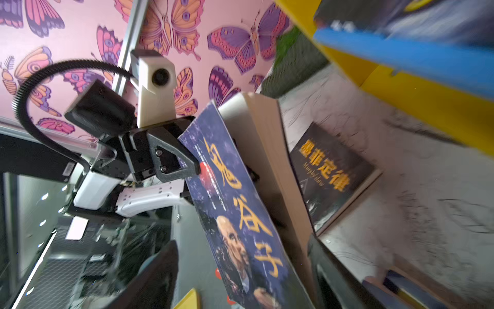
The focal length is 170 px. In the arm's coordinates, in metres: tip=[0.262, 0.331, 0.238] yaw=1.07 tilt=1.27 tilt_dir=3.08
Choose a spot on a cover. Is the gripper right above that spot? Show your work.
Cover: at (240, 208)
Going straight down, the gripper lands at: (391, 260)
Error right in the image ≈ -0.038 m
Error up in the image ≈ 0.034 m
Image right, in the arm's axes = (cos(yaw), sin(yaw)) = (cos(1.07), sin(1.07)) = (0.480, 0.877)
Image up, in the arm's axes = (-sin(yaw), cos(yaw)) = (-0.877, 0.480)
Move = error right × image right + error up × image up = -0.038 × (0.480, 0.877) + 0.034 × (-0.877, 0.480) = (-0.048, -0.017) m
Goal = tip + move = (0.262, 0.331) + (-0.048, -0.017) = (0.214, 0.314) m
Length of the move = √((-0.048)² + (-0.017)²) = 0.051 m
Lined up (within 0.02 m)? 0.051 ≥ 0.02, so no
